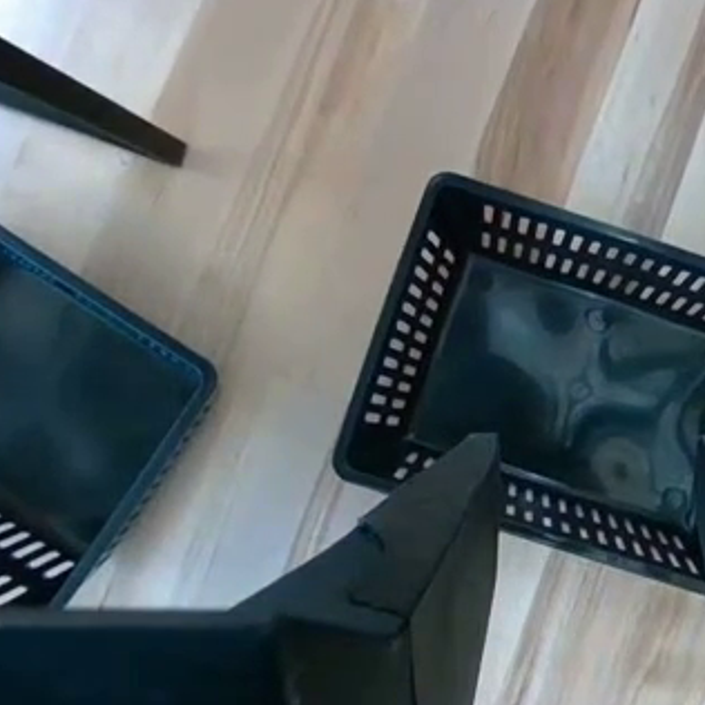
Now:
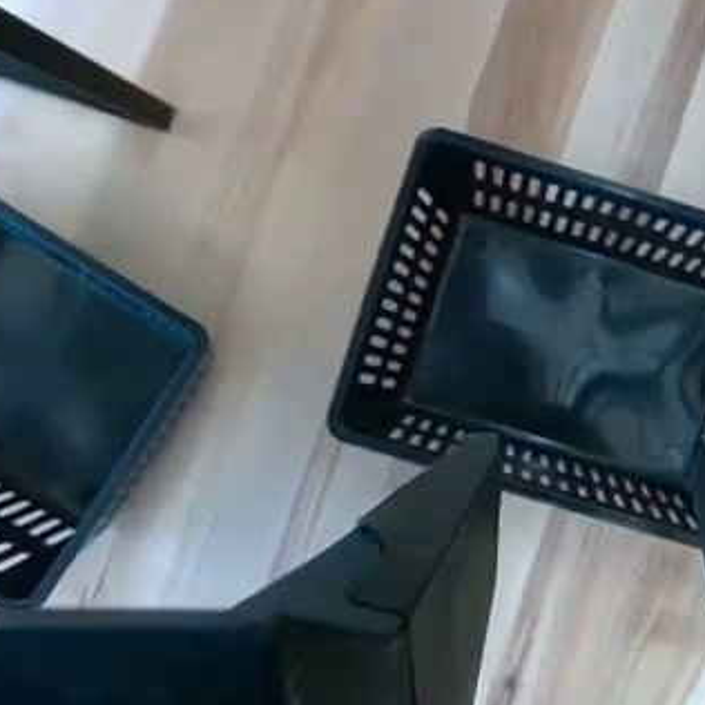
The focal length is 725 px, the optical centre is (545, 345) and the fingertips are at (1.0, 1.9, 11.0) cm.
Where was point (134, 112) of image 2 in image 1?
[146, 147]
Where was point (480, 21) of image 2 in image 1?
[490, 65]
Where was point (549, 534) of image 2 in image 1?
[548, 574]
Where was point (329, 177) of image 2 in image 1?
[338, 212]
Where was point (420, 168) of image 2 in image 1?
[430, 211]
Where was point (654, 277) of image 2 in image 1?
[656, 319]
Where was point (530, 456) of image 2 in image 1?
[531, 496]
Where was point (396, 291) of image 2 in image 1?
[403, 330]
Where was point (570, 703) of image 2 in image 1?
out of view
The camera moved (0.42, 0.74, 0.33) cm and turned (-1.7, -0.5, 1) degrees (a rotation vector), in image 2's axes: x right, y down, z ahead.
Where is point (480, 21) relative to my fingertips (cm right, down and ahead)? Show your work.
Same point in image 1: (490, 65)
Lens distortion: small
Without the rotation = (490, 65) rotated by (1.7, 0.5, -1) degrees = (491, 41)
Parallax in y = 41 - 21 = 20 px
Pixels from centre = 41 - 345 = -304 px
Depth = (focal length * move down - pixels from centre * move ahead) / parallax = (725 * 0.74 - (-304) * 0.33) / 20 = (536.5 - (-100.32)) / 20 = 636.82 / 20 = 31.8 cm
Right of the camera = (x - centre x) * depth / focal length = (480 - 545) * 31.8 / 725 = -2.9 cm
Down from the camera = (y - centre y) * depth / focal length = (21 - 345) * 31.8 / 725 = -14.2 cm
Offset = (right, down, depth) - fingertips = (-2.9, -14.2, 31.8) - (1.0, 1.9, 11.0) = (-3.9, -16.1, 20.8) cm
Between the fingers? no
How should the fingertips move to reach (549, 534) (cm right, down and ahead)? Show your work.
Same point in image 1: (548, 574)
Lens distortion: small, but the point shifts too little to triangulate reliably
Depth ~ 30.7 cm
Right of the camera = (x - centre x) * depth / focal length = (549 - 545) * 30.7 / 725 = 0.2 cm
Down from the camera = (y - centre y) * depth / focal length = (534 - 345) * 30.7 / 725 = 8.0 cm
Offset = (right, down, depth) - fingertips = (0.2, 8.0, 30.7) - (1.0, 1.9, 11.0) = (-0.8, 6.1, 19.7) cm
Between the fingers? no
